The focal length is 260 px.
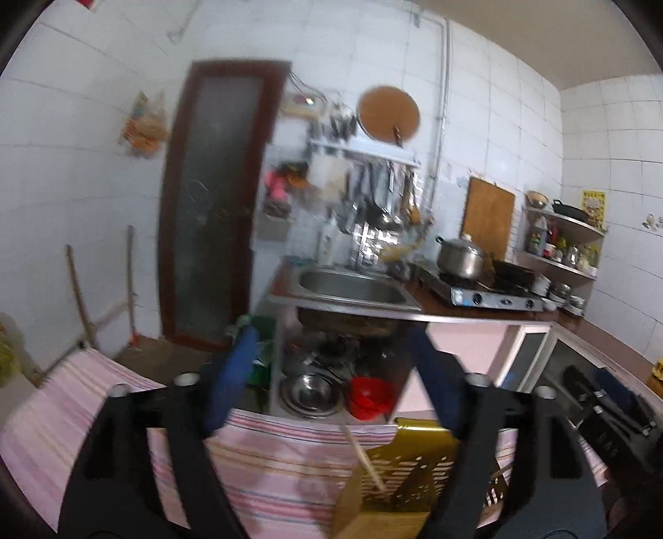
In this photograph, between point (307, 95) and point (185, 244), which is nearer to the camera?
point (307, 95)

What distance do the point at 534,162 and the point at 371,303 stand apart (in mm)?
1762

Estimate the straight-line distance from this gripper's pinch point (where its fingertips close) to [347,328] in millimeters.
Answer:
884

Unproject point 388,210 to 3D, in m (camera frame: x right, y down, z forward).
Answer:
(0.300, -0.283, 1.300)

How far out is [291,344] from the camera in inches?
54.63

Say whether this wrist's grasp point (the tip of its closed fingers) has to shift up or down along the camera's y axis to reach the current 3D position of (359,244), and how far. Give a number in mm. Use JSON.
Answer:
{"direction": "up", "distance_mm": 143}

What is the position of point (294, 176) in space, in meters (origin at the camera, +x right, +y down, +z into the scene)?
(-0.182, -0.436, 1.210)

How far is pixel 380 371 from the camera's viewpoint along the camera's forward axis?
1264 millimetres

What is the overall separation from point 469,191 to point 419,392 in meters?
1.197

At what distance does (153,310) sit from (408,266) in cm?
168.1

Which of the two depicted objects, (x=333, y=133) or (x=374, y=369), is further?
(x=374, y=369)

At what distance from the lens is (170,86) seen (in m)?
1.078

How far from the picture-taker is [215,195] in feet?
4.302

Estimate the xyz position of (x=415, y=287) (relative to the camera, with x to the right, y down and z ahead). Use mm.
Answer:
(425, 117, 1250)

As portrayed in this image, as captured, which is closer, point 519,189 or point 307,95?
point 307,95

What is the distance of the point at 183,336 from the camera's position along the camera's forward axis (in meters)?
1.508

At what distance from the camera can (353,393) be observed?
1.090m

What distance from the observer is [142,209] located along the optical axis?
1264 millimetres

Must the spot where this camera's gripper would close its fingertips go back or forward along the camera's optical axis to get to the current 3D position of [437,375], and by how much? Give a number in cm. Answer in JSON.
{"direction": "back", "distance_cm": 4.2}

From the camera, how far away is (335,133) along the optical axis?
4.013ft

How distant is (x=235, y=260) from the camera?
141.0 centimetres

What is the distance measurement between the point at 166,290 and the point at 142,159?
0.861 meters

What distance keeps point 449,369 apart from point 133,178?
5.930 ft

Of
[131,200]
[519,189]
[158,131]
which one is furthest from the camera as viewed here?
[519,189]

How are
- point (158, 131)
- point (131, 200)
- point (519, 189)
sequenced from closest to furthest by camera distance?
point (158, 131), point (131, 200), point (519, 189)

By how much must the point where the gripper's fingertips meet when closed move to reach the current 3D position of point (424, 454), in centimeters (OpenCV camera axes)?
(9.0, 15.0, 5.6)

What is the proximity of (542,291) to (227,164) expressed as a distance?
7.434 ft
